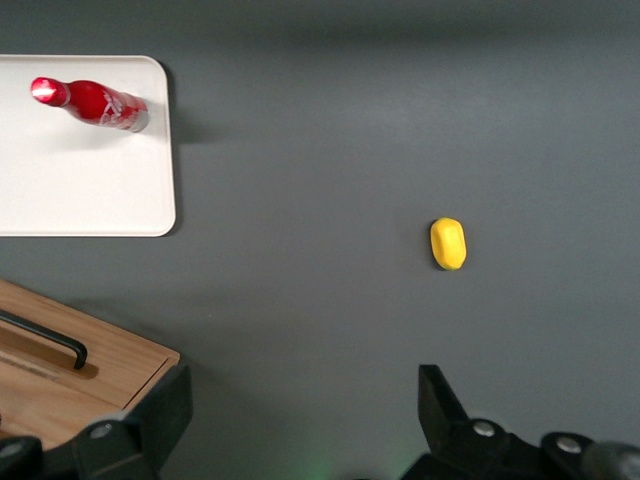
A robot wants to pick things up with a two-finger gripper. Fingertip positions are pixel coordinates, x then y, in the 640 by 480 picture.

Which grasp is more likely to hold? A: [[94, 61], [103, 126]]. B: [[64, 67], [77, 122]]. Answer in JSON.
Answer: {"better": "B", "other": "misses"}

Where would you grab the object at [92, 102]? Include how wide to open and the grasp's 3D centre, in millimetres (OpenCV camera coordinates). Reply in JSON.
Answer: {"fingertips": [[67, 120], [75, 75]], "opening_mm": 50, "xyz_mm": [-282, -158, 425]}

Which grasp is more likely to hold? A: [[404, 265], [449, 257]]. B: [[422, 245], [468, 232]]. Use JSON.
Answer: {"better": "B", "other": "finger_hits_object"}

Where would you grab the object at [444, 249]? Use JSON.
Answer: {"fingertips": [[425, 245], [466, 238]]}

